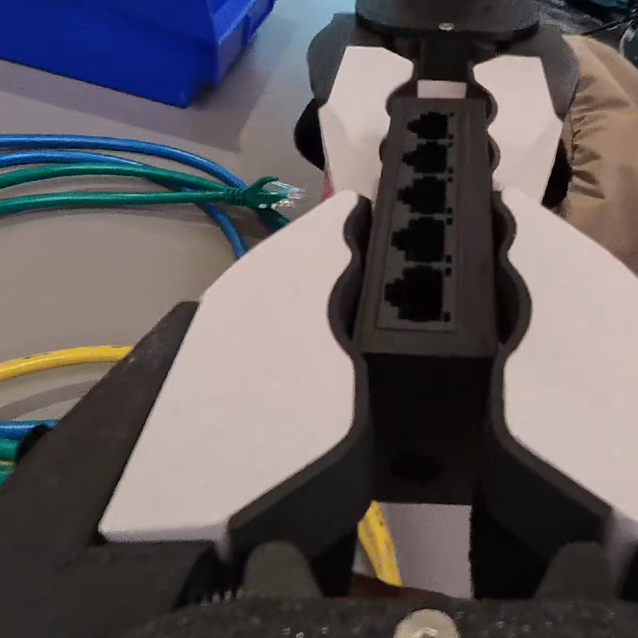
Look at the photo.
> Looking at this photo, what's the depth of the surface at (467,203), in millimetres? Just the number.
111
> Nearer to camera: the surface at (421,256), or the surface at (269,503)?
surface at (269,503)
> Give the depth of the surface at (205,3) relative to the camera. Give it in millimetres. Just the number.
311
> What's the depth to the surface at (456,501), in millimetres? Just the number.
117
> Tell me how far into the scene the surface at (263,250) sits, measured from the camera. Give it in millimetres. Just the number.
108
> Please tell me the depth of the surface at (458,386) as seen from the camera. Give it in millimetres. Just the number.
94
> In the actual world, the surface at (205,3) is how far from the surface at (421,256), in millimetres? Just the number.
267
